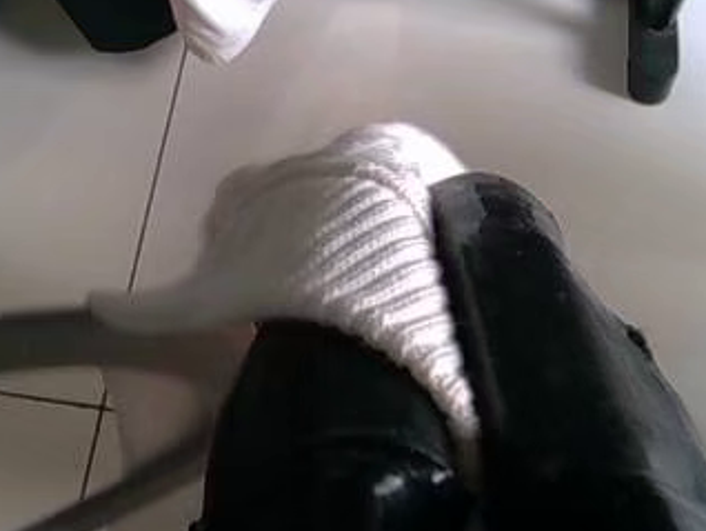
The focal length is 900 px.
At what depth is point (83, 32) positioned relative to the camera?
2.560 ft

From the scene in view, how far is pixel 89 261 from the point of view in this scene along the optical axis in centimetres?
78.3

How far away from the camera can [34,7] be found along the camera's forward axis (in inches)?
34.56

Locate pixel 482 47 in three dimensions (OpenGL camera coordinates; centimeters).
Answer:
(12.1, 20.5, -83.3)

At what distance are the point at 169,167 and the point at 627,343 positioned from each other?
0.772 m

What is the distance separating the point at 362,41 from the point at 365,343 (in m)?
0.811

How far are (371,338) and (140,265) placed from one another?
742mm

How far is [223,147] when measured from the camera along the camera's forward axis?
2.679 feet

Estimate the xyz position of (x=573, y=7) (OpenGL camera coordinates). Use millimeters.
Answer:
(208, 244, -842)

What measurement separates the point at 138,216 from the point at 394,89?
10.37 inches

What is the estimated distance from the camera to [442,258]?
0.231 feet

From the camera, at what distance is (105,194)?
2.642ft

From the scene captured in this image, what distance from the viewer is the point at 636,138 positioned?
0.795m

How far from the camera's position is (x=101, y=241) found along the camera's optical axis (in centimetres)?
79.0

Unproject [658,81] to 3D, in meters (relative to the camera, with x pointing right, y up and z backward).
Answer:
(0.262, 0.160, -0.777)

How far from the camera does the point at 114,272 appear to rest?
0.777m
